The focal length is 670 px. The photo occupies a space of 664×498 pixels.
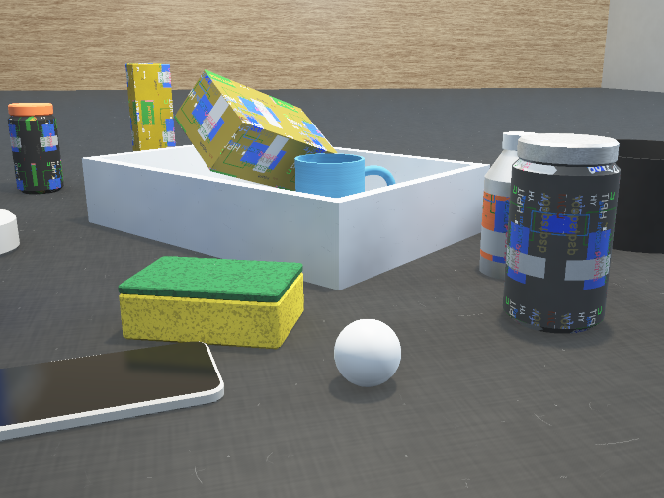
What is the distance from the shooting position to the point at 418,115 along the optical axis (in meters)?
2.246

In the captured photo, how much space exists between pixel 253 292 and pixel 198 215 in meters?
0.243

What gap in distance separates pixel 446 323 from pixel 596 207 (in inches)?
5.30

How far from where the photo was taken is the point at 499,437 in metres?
0.343

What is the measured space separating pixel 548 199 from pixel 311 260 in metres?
0.215

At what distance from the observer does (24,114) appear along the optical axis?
3.047 feet

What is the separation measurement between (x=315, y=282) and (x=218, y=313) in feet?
0.469

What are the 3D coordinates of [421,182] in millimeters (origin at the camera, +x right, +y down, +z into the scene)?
(85, -63, 631)

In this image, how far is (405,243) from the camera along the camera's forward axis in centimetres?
62.9

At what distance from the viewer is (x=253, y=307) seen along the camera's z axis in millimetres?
444

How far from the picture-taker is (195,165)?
2.910ft

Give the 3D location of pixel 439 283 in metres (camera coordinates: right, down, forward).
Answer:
(0.093, 0.030, 0.579)

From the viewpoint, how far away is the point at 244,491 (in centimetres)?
30.5

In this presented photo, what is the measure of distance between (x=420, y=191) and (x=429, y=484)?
367 millimetres

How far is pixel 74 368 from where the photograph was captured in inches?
16.18

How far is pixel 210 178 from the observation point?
65.2 centimetres

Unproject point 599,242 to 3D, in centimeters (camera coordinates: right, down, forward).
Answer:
(18.3, -0.4, 44.9)
